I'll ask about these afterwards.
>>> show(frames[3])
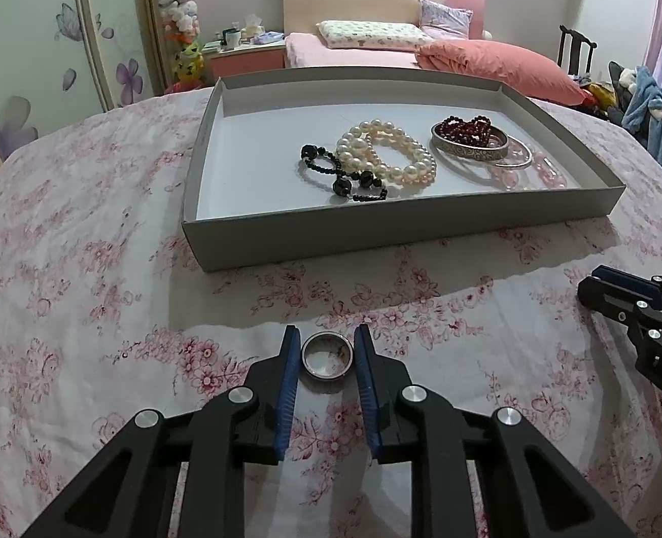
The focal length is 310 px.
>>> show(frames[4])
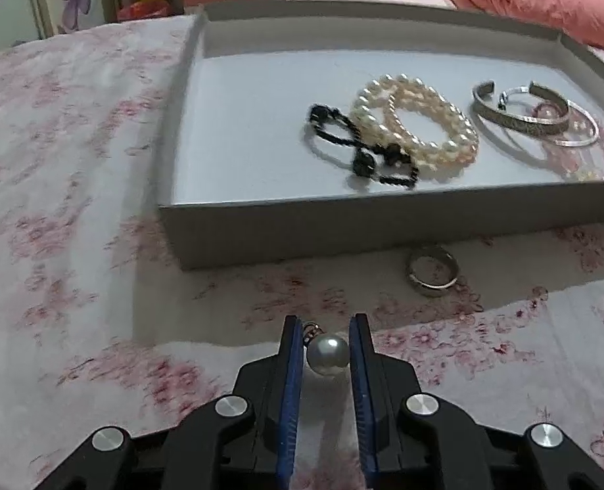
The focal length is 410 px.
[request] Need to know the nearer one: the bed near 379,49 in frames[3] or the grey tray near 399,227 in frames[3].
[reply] grey tray
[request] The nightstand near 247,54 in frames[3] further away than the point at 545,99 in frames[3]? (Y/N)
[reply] Y.
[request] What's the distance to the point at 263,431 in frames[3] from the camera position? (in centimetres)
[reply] 6.7
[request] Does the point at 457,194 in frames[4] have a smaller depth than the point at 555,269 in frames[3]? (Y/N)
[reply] Y.
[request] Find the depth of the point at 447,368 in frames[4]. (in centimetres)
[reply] 13.0
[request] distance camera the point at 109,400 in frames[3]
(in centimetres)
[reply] 10.5
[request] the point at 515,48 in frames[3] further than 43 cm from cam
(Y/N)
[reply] Y.
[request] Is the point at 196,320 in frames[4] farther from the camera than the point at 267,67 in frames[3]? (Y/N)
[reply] N.
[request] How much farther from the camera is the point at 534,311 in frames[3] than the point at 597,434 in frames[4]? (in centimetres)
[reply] 3.1
